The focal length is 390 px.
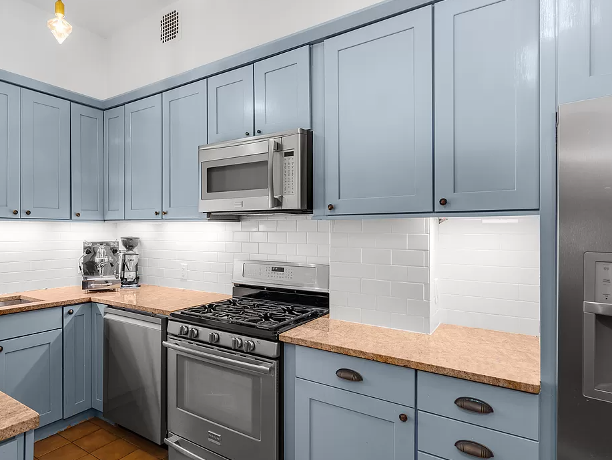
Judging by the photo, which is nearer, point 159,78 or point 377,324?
point 377,324

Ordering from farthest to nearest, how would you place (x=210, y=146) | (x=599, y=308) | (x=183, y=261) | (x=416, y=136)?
(x=183, y=261), (x=210, y=146), (x=416, y=136), (x=599, y=308)

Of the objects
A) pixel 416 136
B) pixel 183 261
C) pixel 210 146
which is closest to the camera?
pixel 416 136

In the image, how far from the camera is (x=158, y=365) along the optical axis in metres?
2.38

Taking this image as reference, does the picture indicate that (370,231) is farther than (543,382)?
Yes

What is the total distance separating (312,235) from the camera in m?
2.60

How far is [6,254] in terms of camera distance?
2896mm

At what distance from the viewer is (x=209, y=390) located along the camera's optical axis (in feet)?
7.00

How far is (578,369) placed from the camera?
1298mm

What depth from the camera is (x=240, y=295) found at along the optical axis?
283 cm

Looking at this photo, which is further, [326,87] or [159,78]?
[159,78]

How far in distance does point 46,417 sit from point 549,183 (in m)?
3.19

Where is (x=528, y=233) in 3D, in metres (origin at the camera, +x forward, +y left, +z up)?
(1.97, -1.06, -0.02)

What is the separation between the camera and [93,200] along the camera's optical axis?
10.7 ft

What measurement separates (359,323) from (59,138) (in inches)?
107

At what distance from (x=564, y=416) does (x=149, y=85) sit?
3143 mm

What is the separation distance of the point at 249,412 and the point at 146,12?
3.28m

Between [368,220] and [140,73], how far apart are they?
2.58 meters

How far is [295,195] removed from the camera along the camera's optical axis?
213cm

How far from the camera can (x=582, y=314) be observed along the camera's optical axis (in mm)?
1299

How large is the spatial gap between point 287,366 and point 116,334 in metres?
1.40

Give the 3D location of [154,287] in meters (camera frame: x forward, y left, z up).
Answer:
(3.38, 1.35, -0.51)

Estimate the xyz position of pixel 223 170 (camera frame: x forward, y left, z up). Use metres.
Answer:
(2.46, 0.53, 0.38)
